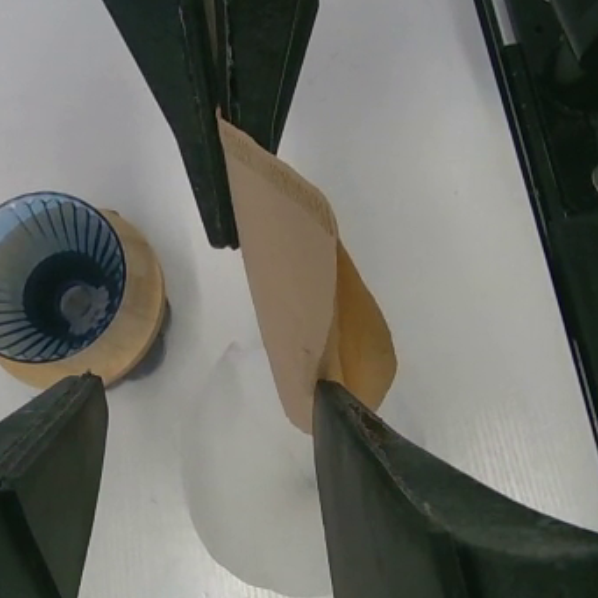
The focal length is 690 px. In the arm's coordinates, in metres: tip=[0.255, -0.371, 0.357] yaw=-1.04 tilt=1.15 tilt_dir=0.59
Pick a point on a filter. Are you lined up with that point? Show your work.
Filter: pixel (39, 269)
Spot straight below the gripper: (273, 439)
Offset right in the picture ≈ -0.152 m
Offset up in the picture ≈ 0.111 m
Picture right, in the arm's axes = (cos(yaw), sin(yaw)) = (cos(-1.04), sin(-1.04)) = (0.506, -0.862)
Picture up, in the arm's axes = (-sin(yaw), cos(yaw)) = (0.862, 0.506)
Move = offset right × picture right + offset up × picture up = -0.152 × (0.506, -0.862) + 0.111 × (0.862, 0.506) = (0.019, 0.187) m
Goal = tip + move = (0.255, -0.371) + (0.019, 0.187) = (0.274, -0.184) m
Length of the move = √(0.019² + 0.187²) = 0.188 m
Lined up (within 0.02 m)? 0.188 ≥ 0.02, so no
